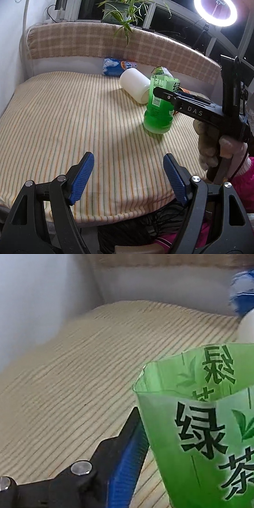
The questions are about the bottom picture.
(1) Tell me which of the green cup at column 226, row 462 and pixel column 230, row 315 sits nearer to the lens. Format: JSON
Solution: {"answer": "green cup at column 226, row 462"}
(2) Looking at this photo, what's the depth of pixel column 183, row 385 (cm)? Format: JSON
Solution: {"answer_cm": 12.9}
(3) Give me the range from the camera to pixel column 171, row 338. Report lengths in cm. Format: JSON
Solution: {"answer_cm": 35.8}
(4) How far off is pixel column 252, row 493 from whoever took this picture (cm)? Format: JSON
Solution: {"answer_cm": 8.6}
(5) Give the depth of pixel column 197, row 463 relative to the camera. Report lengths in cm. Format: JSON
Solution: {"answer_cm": 8.6}
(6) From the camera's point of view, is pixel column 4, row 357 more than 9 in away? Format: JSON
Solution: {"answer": true}
